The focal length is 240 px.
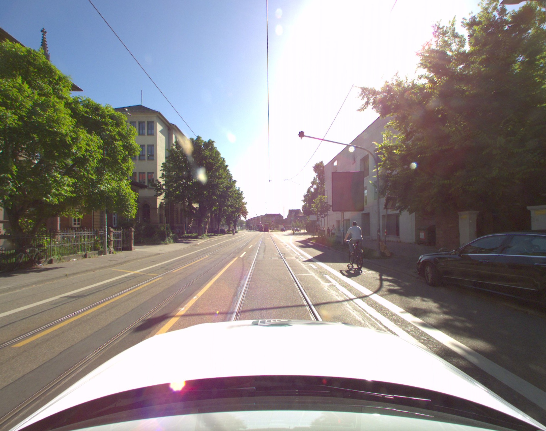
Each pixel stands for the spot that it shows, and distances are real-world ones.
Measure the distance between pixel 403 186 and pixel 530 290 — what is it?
10226 mm

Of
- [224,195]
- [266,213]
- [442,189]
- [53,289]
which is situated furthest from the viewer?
[266,213]

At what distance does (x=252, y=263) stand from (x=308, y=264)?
8.17 ft

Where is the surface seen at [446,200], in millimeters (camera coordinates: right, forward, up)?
(8802, 12726, 723)

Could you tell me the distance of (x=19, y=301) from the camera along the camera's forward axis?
5514mm

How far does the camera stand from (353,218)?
3304 centimetres

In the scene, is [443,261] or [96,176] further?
[96,176]

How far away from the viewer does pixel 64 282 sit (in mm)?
7821

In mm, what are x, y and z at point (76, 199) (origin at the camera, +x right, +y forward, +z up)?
(-9466, 11583, 721)

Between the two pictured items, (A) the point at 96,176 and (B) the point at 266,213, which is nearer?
(A) the point at 96,176

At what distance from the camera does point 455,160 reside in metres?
12.3

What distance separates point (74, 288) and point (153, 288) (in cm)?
241

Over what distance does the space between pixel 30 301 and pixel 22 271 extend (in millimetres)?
5478

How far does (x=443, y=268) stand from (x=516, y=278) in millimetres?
1682

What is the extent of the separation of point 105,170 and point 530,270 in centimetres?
1683

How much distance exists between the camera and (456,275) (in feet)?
18.7

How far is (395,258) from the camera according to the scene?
11915 mm

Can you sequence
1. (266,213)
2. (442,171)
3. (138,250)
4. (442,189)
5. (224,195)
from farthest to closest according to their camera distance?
(266,213), (224,195), (138,250), (442,171), (442,189)

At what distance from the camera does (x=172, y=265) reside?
34.6 feet

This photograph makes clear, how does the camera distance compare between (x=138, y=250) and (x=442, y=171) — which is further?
(x=138, y=250)

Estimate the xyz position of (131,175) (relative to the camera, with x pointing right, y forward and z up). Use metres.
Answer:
(-8.90, 15.25, 2.45)

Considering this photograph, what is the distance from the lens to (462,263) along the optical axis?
5483mm

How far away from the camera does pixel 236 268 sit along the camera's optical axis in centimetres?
919
